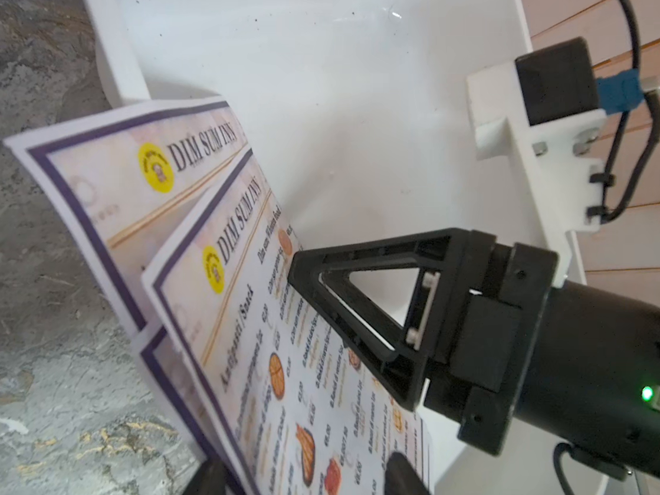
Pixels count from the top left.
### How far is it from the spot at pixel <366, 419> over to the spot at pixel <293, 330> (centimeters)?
about 6.6 centimeters

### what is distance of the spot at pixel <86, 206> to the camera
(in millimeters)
about 75 millimeters

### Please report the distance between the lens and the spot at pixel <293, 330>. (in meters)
about 0.161 meters

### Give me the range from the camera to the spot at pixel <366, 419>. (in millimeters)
about 195 millimeters

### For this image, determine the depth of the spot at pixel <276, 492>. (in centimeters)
about 11.3 centimeters

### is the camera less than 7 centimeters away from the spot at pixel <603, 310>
no

